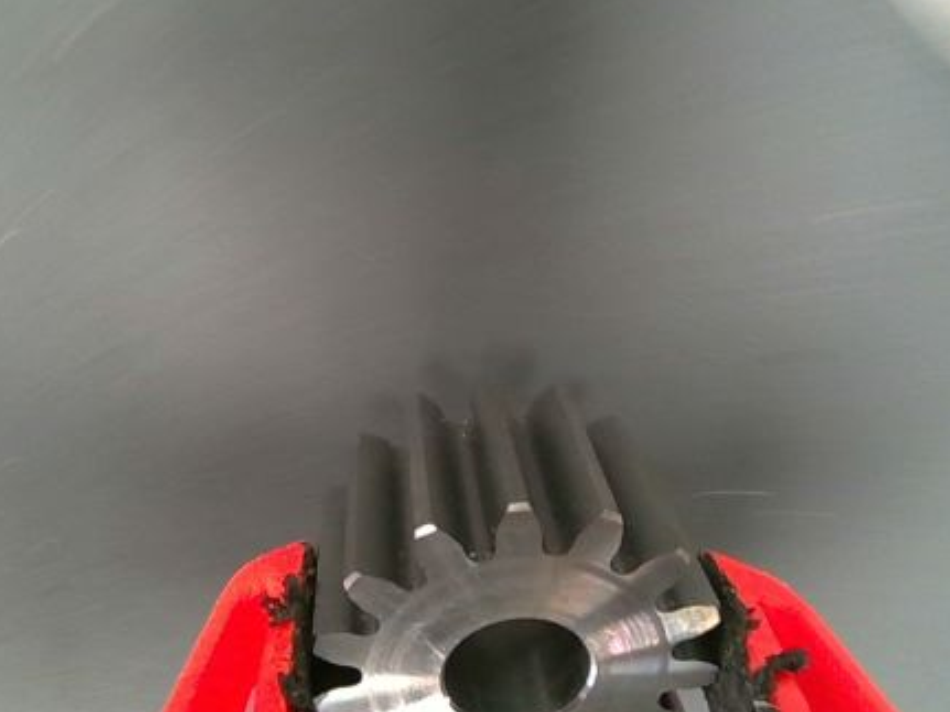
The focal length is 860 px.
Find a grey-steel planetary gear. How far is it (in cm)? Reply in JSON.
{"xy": [530, 591], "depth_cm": 8.1}
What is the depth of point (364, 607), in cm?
8.1
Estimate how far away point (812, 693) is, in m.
0.073
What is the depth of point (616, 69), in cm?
9.8
